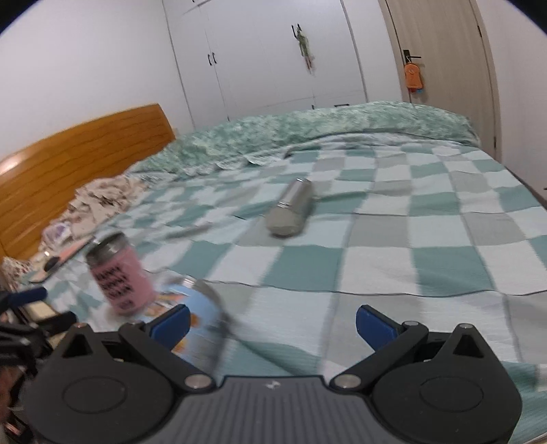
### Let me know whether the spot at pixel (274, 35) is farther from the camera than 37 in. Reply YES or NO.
YES

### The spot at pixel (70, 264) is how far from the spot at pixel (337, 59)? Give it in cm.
213.4 cm

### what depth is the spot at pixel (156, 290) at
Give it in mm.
374 mm

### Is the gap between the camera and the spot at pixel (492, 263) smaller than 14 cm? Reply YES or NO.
NO

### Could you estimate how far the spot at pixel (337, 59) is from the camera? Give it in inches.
61.9 in

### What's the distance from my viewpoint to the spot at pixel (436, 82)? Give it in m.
1.374 m

